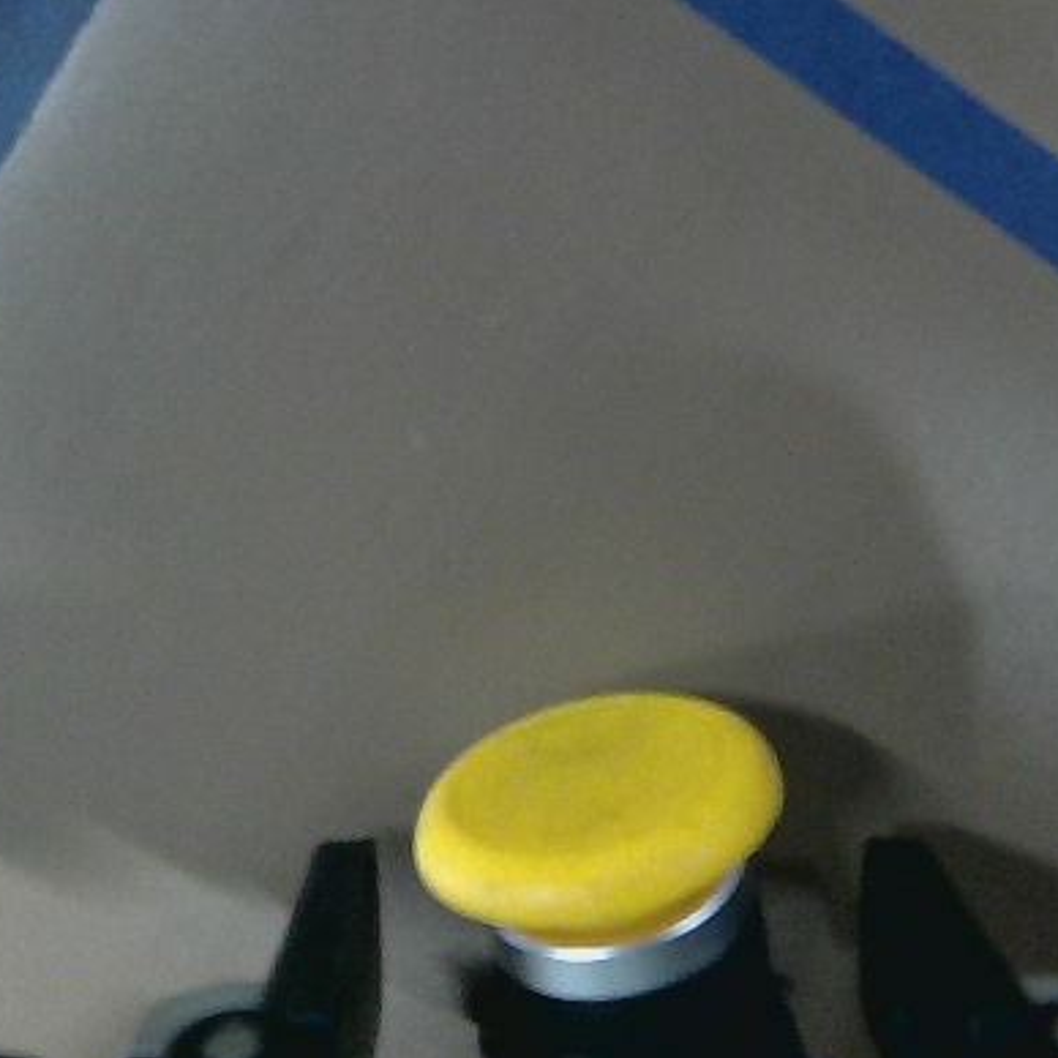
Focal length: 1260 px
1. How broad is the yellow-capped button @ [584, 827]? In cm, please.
Approximately 4 cm.
